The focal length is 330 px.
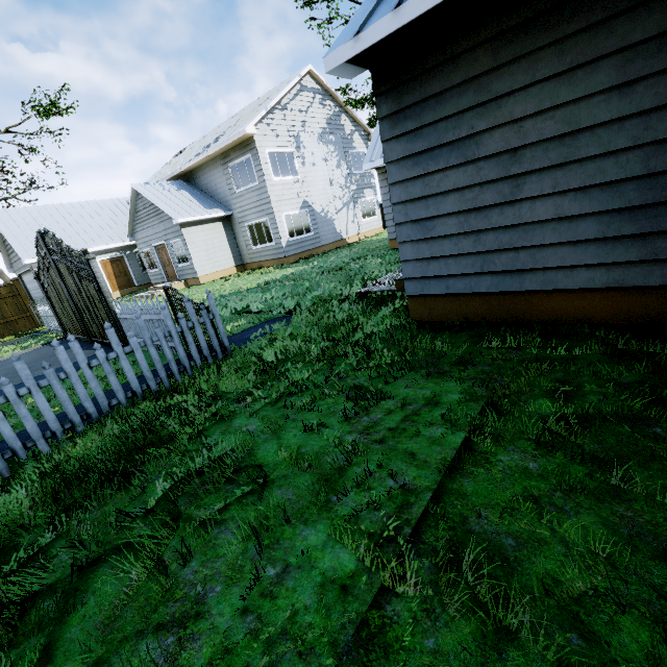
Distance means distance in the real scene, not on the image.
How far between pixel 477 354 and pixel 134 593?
3439 millimetres

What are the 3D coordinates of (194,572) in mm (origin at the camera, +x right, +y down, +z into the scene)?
(-799, 1373, 1914)

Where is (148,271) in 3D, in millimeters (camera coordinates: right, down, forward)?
(-11848, -3972, 21359)

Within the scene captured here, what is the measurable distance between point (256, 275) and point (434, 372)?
532 inches

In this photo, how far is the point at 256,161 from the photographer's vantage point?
1614cm

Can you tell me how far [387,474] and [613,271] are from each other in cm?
302

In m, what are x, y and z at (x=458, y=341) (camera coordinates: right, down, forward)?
(1.54, 0.10, 4.11)

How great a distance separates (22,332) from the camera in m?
15.2

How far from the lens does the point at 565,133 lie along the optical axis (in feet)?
10.2

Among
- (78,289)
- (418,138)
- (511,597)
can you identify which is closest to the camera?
(511,597)

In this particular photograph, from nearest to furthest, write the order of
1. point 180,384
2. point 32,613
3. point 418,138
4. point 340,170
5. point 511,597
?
point 511,597, point 32,613, point 418,138, point 180,384, point 340,170

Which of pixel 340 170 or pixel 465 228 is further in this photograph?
pixel 340 170

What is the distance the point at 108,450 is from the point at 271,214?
15.4 meters

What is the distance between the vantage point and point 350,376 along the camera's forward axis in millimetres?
3820

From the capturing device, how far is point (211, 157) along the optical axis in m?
17.8

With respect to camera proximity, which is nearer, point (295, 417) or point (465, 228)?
point (295, 417)

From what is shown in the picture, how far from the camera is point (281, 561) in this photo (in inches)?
72.9

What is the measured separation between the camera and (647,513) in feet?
5.44

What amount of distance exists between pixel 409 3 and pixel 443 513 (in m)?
4.21

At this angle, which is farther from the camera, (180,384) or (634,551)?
(180,384)

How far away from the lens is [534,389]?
281 cm

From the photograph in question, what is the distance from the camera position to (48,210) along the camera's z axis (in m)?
21.3

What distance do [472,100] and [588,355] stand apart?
279 centimetres
